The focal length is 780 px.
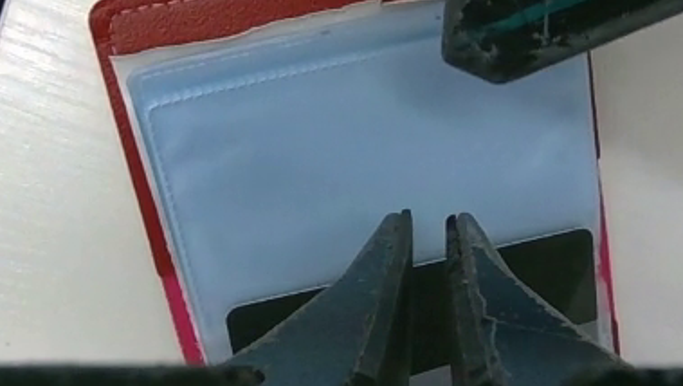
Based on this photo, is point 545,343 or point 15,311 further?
point 15,311

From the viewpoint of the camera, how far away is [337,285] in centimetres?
10.7

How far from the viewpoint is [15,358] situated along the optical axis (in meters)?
0.174

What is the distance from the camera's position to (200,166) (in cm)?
15.8

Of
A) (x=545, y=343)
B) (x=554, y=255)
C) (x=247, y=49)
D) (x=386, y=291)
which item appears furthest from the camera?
(x=554, y=255)

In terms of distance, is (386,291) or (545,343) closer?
(545,343)

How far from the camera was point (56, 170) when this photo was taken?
164mm

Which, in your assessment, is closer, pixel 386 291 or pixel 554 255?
pixel 386 291

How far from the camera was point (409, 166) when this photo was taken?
16.6 cm

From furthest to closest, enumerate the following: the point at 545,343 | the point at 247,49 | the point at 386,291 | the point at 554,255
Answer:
the point at 554,255, the point at 247,49, the point at 386,291, the point at 545,343

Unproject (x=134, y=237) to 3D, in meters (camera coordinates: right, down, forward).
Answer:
(-0.043, 0.009, 0.171)

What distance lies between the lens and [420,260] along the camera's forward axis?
0.173 m

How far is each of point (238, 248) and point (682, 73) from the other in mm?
114

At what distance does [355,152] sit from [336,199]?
0.035ft

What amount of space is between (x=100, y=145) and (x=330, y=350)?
9.7 centimetres

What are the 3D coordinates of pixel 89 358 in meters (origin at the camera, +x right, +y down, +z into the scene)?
(-0.053, 0.035, 0.177)

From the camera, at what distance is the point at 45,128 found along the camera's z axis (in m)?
0.162

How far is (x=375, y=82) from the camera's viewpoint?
0.524 ft

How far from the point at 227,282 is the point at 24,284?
4.2cm

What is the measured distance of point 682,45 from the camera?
181 millimetres

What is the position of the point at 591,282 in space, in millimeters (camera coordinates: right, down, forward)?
(60, 21, 183)

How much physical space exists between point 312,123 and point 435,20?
0.033 meters
